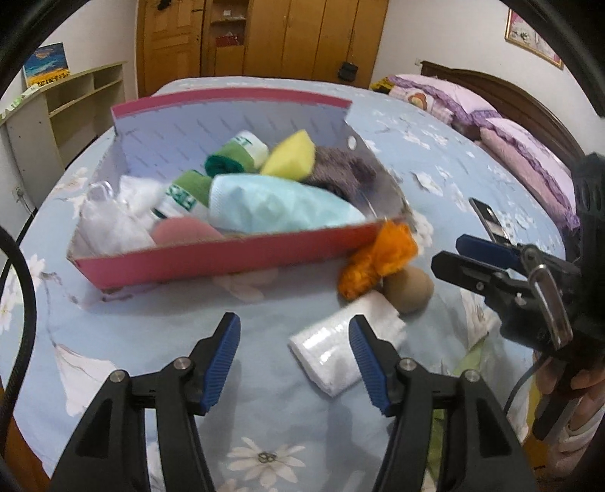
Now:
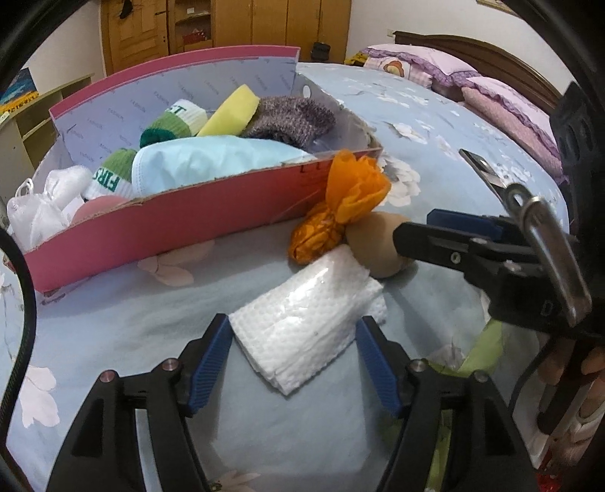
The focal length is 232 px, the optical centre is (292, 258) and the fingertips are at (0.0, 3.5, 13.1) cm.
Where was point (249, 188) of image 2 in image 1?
[319, 239]
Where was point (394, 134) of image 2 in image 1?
[416, 186]
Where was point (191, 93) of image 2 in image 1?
[252, 124]
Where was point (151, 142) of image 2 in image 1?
[221, 170]
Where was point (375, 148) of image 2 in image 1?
[406, 216]
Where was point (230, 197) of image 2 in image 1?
[303, 243]
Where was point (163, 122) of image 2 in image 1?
[232, 152]
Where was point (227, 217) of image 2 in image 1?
[295, 255]
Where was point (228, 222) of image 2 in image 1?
[293, 258]
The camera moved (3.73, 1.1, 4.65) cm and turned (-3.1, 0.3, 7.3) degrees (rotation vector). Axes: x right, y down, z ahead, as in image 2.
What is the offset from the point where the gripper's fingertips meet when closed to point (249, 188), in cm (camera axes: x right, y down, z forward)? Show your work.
Same point in image 1: (319, 239)
Lens distortion: small
With the camera's turn undone = (319, 239) rotated by (3.1, -0.3, -7.3) degrees = (314, 223)
Disparity in x = 314 − 249 = 65 px
Pixels from centre = 314 − 292 = 22 px
Depth = (focal length × move right − pixels from centre × move ahead) ÷ disparity = (232 × 3.73 − 22 × 4.65) ÷ 65 = (865.36 − 102.3) ÷ 65 = 763.06 ÷ 65 = 11.7 cm
Right of the camera ≈ -2.3 cm
Down from the camera ≈ -3.7 cm
Offset = (right, down, depth) − fingertips = (-2.3, -3.7, 11.7) − (0.0, 3.5, 13.1) = (-2.3, -7.2, -1.4) cm
Would the fingertips close on that exact spot? no
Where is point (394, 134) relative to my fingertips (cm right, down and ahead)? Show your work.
Same point in image 1: (416, 186)
Lens distortion: too large to triangulate
Depth ≈ 23.7 cm
Right of the camera ≈ 12.6 cm
Down from the camera ≈ -15.3 cm
Offset = (right, down, depth) − fingertips = (12.6, -15.3, 23.7) − (0.0, 3.5, 13.1) = (12.6, -18.8, 10.6) cm
Would the fingertips close on that exact spot? no
